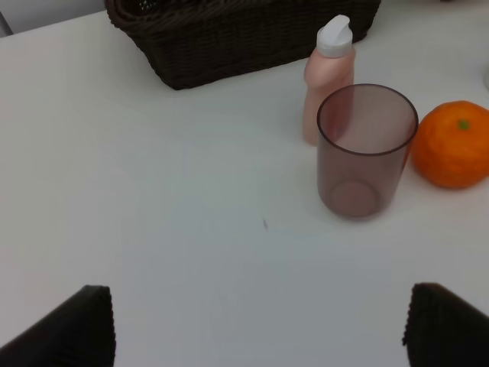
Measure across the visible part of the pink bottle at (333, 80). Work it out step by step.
Physical span ≈ 4.5 cm
Opposite edges: (304, 79), (353, 81)
Apparent span = √((353 − 304)² + (81 − 79)²) = 49 px
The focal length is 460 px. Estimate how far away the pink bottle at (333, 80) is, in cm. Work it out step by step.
Depth = focal length × physical span ÷ apparent span = 460 × 4.5 ÷ 49 = 42.2 cm
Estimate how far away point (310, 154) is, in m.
0.446
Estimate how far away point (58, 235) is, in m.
0.409
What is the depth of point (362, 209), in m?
0.378
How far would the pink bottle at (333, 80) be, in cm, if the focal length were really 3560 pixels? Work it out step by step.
Depth = focal length × physical span ÷ apparent span = 3560 × 4.5 ÷ 49 = 326.9 cm
